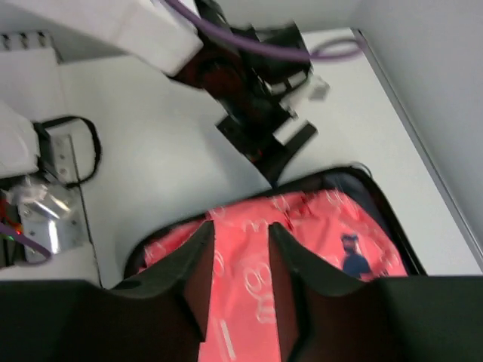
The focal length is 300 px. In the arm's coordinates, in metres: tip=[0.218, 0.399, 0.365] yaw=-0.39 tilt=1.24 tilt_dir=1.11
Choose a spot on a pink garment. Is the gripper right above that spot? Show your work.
Pink garment: at (327, 222)
Where the gripper would land: (198, 279)
Offset right in the image ≈ 0.167 m
Offset up in the image ≈ 0.067 m
Image right, in the arm's axes = (cos(yaw), sin(yaw)) = (cos(-0.39), sin(-0.39)) = (0.925, -0.380)
Image up, in the arm's axes = (-sin(yaw), cos(yaw)) = (0.380, 0.925)
Move = offset right · image right + offset up · image up = 0.167 · (0.925, -0.380) + 0.067 · (0.380, 0.925) = (0.180, -0.001) m
New position = tip + move = (0.218, 0.399) + (0.180, -0.001) = (0.398, 0.398) m
Distance to move = √(0.180² + (-0.001)²) = 0.180 m
Lined up (within 0.02 m)? 0.180 ≥ 0.02, so no
